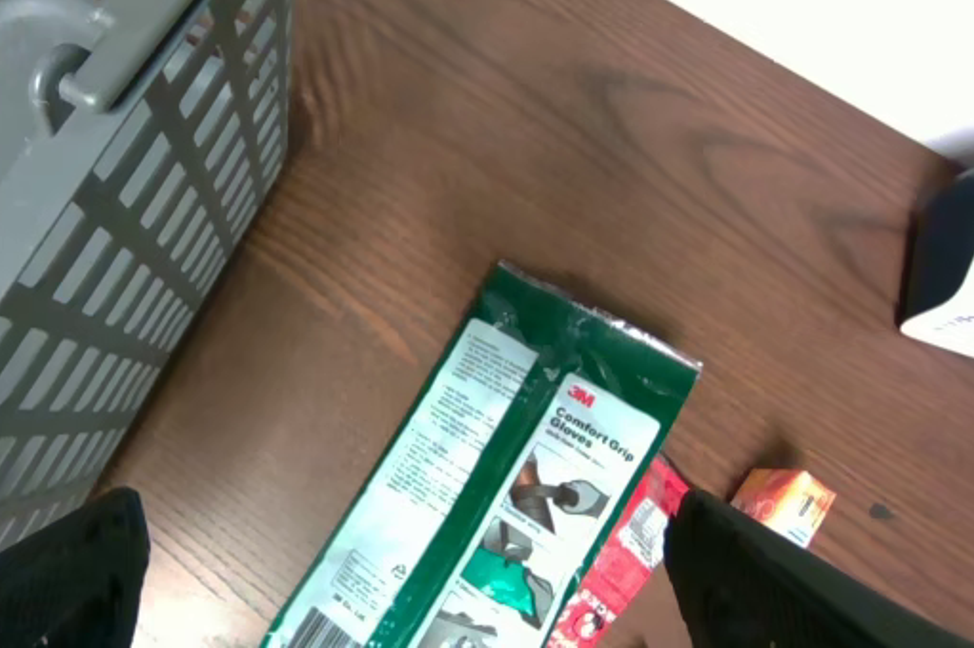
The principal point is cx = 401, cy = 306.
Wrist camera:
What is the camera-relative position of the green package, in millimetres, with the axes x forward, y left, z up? (353, -43, -126)
